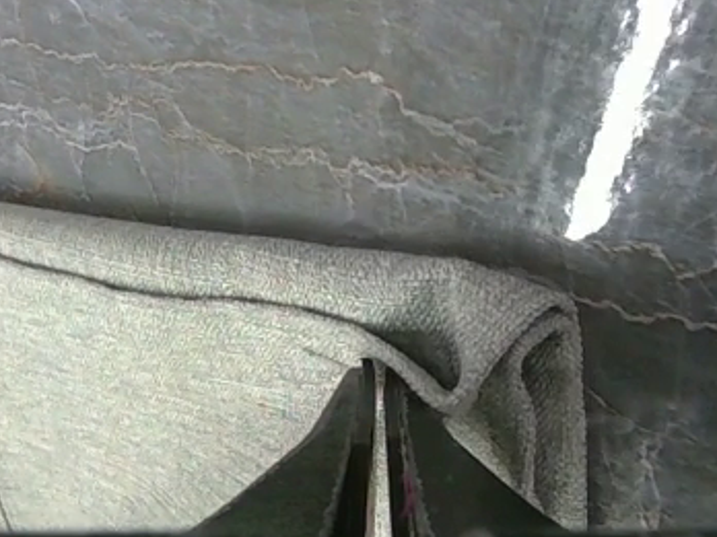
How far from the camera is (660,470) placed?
12.4 centimetres

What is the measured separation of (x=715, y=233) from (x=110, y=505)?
21.0cm

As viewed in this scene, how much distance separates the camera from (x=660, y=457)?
0.123 metres

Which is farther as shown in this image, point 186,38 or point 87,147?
point 87,147

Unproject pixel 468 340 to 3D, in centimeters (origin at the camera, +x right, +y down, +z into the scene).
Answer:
(1.8, 1.2, 13.0)

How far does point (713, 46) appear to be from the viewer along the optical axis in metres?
0.098

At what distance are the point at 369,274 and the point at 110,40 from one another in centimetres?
8.4

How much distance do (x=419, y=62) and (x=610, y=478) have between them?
75mm

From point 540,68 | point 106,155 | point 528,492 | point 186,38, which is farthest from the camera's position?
point 106,155

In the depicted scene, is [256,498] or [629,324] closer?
[256,498]

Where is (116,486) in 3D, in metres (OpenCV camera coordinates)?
(-0.073, 0.066, 0.245)

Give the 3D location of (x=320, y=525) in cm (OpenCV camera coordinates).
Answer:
(-0.4, 2.6, 8.2)

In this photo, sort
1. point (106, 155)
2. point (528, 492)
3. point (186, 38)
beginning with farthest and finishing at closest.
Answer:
1. point (106, 155)
2. point (186, 38)
3. point (528, 492)

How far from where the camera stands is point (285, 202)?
6.28 inches

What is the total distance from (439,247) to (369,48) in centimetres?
3.5

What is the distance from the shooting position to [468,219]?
13.1cm

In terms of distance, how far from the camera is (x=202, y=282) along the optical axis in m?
0.171

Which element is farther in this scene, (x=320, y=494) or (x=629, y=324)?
(x=629, y=324)

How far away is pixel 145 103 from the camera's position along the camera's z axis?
0.178 meters

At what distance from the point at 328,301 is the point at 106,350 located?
85mm

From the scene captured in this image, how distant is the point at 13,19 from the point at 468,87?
0.133 meters

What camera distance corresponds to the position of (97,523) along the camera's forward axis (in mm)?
267

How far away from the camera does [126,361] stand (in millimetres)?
205
